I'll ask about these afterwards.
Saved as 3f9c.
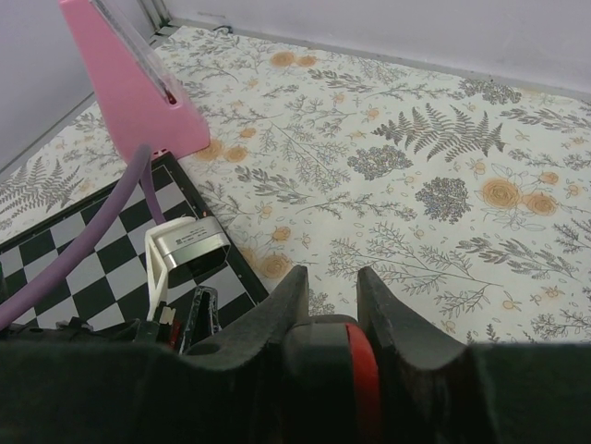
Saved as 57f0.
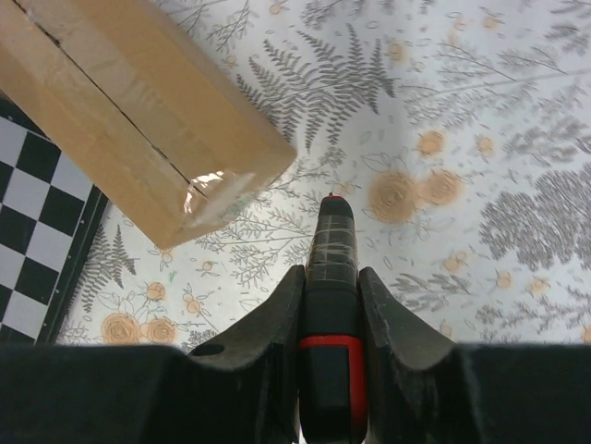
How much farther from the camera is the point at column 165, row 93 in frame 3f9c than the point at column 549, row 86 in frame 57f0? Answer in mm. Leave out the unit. 180
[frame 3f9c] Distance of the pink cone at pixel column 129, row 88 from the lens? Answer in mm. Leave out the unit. 459
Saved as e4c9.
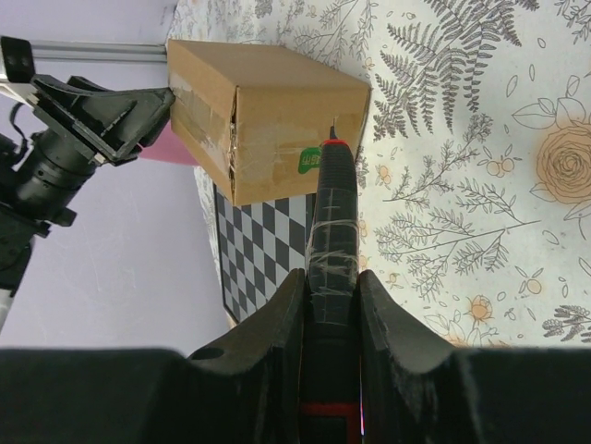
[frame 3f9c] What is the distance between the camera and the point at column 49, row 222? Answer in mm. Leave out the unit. 483
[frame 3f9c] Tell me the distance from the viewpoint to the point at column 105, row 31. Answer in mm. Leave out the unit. 416
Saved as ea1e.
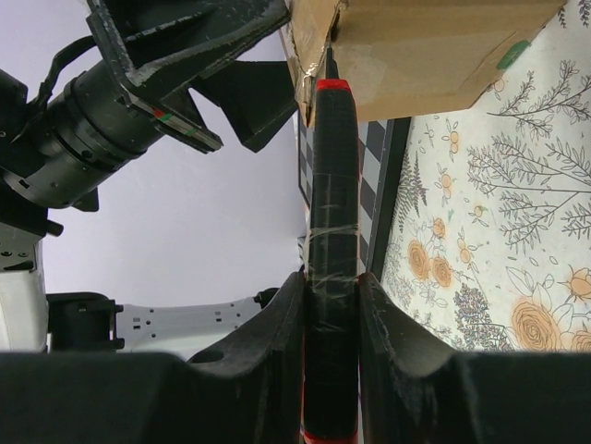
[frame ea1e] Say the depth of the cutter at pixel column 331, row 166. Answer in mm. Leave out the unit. 132
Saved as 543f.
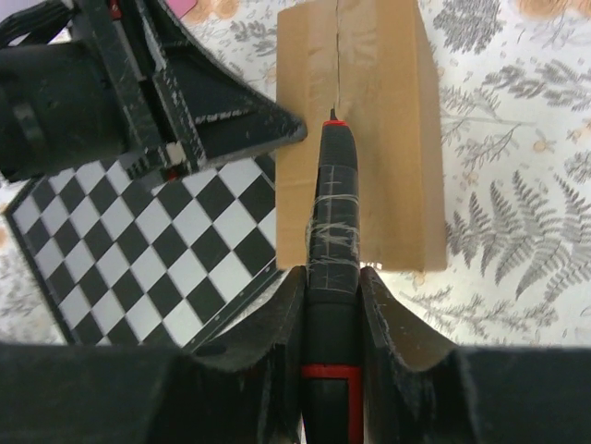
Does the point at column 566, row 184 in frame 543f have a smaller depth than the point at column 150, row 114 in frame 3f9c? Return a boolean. true
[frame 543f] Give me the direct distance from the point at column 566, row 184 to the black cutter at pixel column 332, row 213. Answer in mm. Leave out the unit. 251
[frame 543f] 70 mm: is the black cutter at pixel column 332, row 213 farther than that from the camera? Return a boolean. true
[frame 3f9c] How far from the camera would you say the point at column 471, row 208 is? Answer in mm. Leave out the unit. 404
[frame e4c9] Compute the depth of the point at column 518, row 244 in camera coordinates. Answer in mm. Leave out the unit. 235
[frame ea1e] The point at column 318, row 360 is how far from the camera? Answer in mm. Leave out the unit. 112
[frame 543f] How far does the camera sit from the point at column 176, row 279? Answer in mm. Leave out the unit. 414
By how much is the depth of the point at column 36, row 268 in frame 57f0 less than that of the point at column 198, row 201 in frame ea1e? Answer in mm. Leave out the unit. 498
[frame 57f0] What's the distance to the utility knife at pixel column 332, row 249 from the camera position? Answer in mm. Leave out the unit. 145
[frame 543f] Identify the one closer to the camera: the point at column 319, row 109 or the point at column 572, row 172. point at column 319, row 109
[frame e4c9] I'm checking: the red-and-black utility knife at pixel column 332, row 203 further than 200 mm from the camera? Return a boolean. false
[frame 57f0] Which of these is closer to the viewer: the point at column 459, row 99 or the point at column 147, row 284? point at column 459, row 99
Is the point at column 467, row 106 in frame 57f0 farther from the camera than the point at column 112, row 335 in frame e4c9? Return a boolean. false
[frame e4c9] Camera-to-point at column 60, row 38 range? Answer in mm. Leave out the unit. 850
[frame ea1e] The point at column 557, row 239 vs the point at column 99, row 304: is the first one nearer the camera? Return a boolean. true
